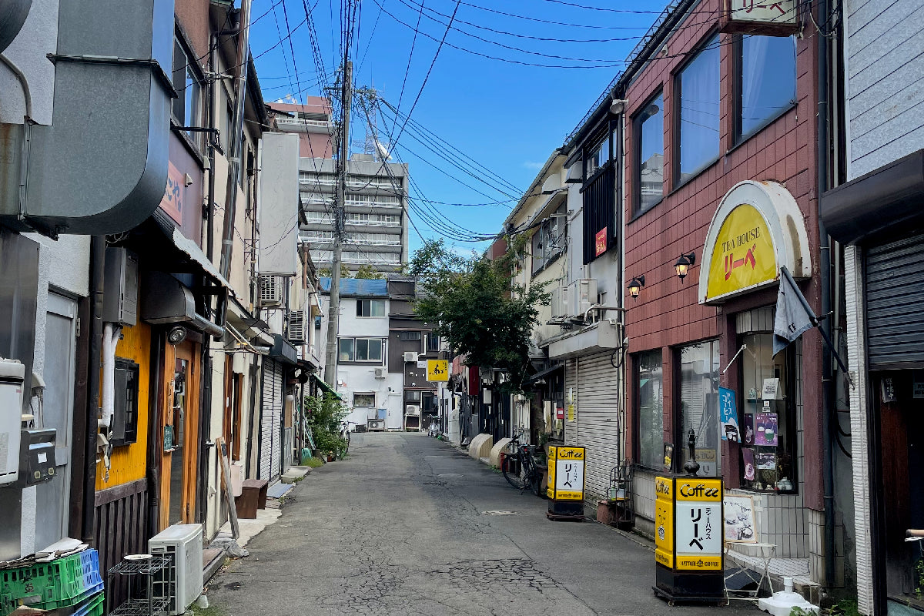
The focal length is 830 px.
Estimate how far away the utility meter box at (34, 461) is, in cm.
479.7
